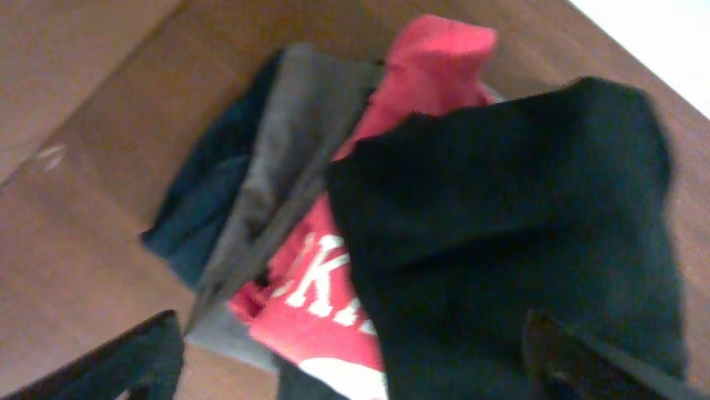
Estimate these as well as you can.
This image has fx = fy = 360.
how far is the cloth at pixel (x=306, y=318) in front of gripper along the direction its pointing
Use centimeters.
5.8

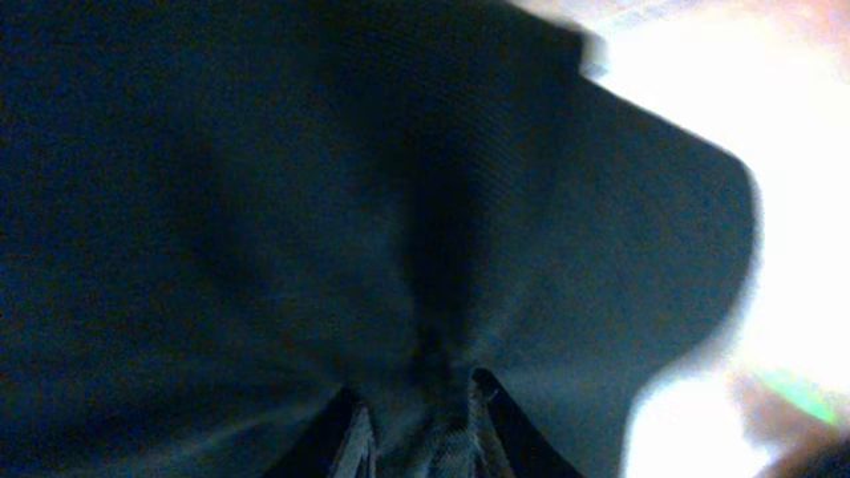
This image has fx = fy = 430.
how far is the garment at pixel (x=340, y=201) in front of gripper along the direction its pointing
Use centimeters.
5.9

